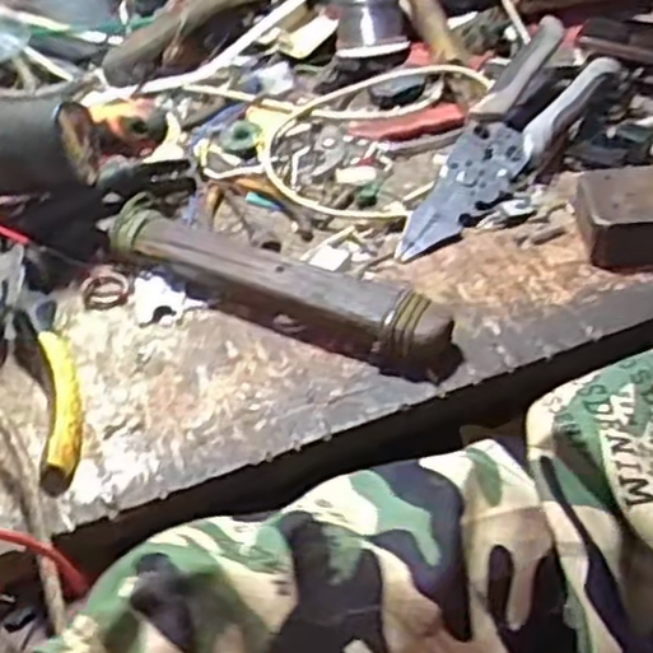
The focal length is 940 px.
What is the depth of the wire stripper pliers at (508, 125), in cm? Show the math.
Opposite edges: (564, 35), (396, 249)
Physical span parallel to the image plane ≈ 16.8 cm
Span in pixels = √((564 - 396)² + (249 - 35)²) = 272 px
Distance from the camera = focal length · physical span / span in pixels = 940 · 16.8 / 272 = 58.1 cm
